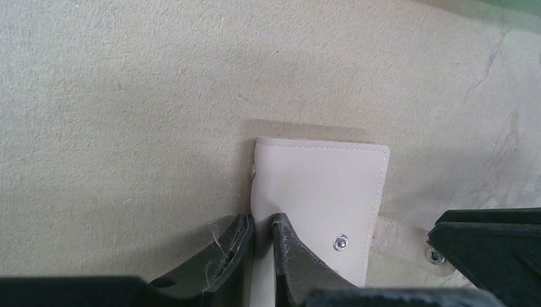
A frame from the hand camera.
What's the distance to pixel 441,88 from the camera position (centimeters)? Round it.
Roughly 20 cm.
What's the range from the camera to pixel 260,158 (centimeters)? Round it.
I'd estimate 15 cm.
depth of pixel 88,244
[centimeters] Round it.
It's about 13 cm away.
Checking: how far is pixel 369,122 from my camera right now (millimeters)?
180 mm from the camera.
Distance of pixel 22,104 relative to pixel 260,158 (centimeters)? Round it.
Estimated: 9 cm.
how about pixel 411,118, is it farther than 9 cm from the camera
Yes.
